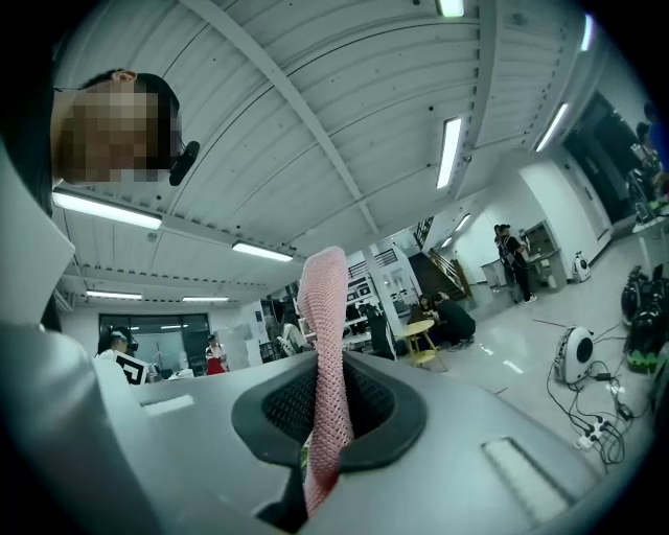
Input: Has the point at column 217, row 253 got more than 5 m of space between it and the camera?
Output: nope
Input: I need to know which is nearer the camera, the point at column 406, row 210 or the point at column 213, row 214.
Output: It's the point at column 213, row 214.
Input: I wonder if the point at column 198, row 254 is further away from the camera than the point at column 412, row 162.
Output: yep
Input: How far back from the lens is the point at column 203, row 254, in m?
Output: Approximately 2.34 m.
